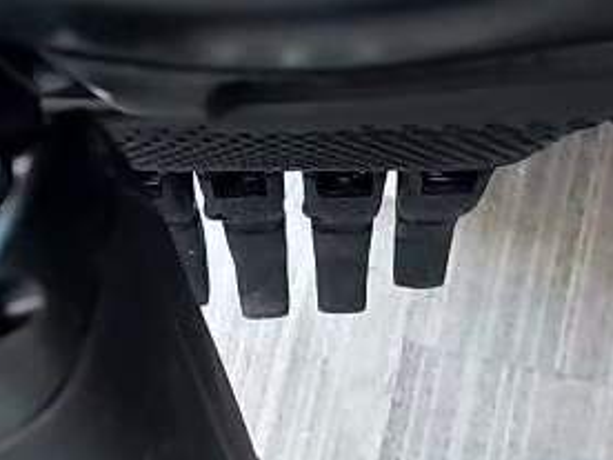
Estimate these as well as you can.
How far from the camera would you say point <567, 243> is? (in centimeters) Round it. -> around 59 centimeters
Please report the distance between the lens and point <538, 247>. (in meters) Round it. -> around 0.60 meters
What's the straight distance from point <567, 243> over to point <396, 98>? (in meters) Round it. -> around 0.57 meters
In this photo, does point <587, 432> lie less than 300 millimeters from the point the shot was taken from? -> no
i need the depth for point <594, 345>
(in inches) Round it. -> around 23 inches
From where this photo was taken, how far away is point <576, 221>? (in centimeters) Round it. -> around 59 centimeters
